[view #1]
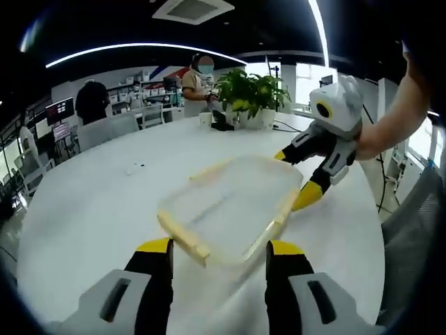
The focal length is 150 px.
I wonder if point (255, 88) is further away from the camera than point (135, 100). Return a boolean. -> False
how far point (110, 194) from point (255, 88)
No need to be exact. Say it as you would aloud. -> Sixty-eight centimetres
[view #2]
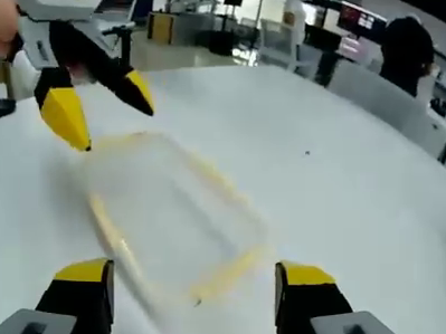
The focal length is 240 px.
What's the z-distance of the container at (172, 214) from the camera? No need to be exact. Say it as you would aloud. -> Twenty-six centimetres
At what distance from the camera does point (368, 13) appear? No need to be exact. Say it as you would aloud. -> Two hundred eighteen centimetres
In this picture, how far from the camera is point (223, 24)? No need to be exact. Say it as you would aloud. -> Four hundred sixty centimetres
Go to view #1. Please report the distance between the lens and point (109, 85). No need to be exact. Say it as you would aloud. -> Three hundred forty centimetres
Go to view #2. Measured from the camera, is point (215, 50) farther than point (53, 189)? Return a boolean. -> True
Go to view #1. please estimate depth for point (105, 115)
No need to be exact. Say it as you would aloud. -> One hundred sixty-five centimetres
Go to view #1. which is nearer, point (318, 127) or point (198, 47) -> Point (318, 127)
